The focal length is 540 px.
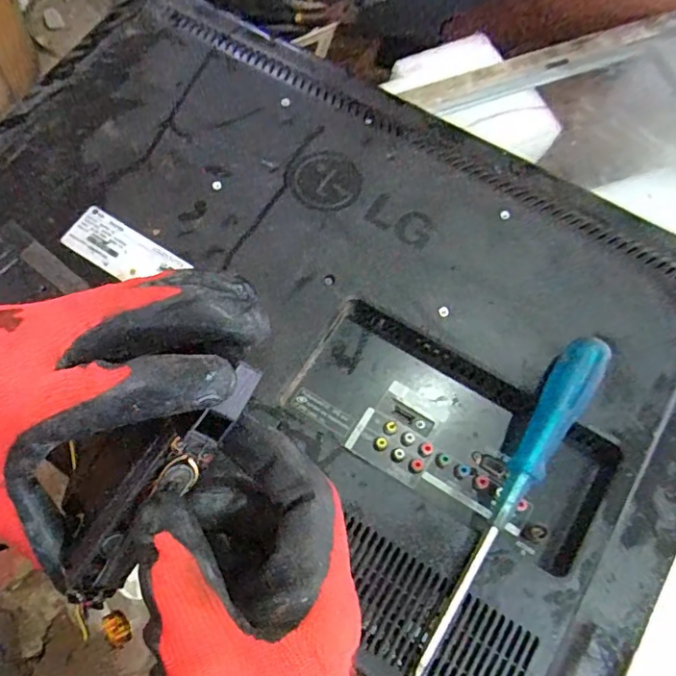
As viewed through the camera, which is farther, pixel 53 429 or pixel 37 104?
pixel 37 104

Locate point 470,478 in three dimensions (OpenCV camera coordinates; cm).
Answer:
(8.6, 10.0, 38.2)

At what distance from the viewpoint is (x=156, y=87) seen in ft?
1.546

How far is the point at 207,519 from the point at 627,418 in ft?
1.013

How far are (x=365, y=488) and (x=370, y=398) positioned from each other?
2.85 inches

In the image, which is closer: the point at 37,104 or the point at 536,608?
the point at 536,608

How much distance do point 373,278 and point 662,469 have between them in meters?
0.249

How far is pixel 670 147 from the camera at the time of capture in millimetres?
669

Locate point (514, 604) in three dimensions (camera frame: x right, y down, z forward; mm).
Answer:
(104, 165, 332)

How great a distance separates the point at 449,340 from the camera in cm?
41.4

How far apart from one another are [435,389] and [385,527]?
11.5 cm

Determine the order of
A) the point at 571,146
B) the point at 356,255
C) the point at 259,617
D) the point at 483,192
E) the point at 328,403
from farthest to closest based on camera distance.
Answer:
1. the point at 571,146
2. the point at 483,192
3. the point at 356,255
4. the point at 328,403
5. the point at 259,617

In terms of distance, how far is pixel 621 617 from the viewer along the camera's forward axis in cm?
37.1

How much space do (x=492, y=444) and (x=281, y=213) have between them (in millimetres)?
232

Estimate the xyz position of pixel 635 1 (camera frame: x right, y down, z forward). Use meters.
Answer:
(0.304, -0.348, 0.715)

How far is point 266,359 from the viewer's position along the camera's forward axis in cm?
38.0

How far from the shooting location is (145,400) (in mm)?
176

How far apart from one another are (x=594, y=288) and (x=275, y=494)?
32.7cm

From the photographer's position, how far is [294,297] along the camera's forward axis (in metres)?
0.404

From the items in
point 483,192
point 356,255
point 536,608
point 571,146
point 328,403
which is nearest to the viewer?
point 536,608

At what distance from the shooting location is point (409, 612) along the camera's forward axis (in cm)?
31.7

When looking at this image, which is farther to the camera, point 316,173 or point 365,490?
point 316,173

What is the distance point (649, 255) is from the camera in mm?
476
